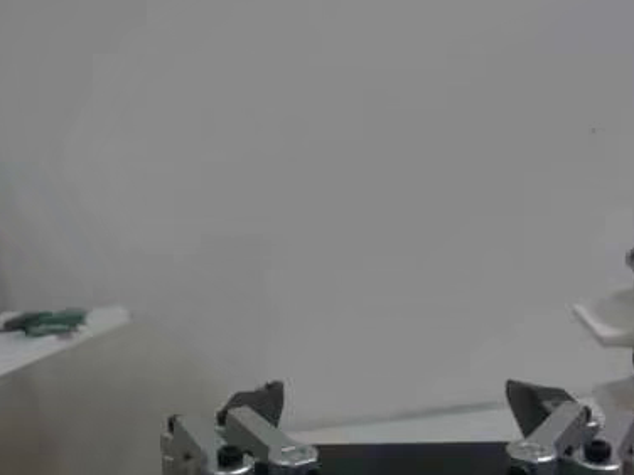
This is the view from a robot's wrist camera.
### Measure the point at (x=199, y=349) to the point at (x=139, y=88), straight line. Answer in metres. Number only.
0.349

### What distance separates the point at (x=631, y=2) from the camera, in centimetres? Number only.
61.2

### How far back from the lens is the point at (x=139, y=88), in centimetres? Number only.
74.1

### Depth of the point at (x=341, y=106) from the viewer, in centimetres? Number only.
69.1

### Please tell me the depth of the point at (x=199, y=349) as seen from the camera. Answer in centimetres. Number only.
75.5

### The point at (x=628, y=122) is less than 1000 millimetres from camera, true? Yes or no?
Yes

